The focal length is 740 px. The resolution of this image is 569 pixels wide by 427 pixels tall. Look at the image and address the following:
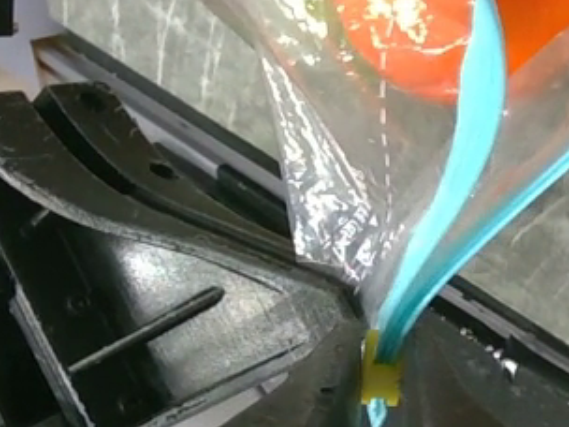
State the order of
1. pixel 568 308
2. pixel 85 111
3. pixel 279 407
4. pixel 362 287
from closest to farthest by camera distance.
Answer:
1. pixel 279 407
2. pixel 362 287
3. pixel 85 111
4. pixel 568 308

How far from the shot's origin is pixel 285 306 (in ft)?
0.551

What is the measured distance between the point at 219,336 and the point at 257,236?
2.6 centimetres

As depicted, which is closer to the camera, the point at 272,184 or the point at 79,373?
the point at 79,373

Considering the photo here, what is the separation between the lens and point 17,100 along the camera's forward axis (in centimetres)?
21.7

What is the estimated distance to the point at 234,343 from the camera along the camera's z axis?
0.586ft

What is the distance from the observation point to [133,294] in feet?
0.642

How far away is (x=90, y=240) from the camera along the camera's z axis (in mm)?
202

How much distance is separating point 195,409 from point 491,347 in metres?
0.171

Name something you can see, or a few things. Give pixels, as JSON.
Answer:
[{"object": "zipper", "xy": [472, 87]}]

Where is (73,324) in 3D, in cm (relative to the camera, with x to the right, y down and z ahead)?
(-5.4, 2.9, 20.0)

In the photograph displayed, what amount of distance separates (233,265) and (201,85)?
11.63 inches

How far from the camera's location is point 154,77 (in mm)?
503

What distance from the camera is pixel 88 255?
8.03 inches

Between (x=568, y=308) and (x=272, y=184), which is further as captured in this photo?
(x=272, y=184)

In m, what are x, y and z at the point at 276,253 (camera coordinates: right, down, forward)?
(-0.002, 0.010, 0.178)

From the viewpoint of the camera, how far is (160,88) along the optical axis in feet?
1.654
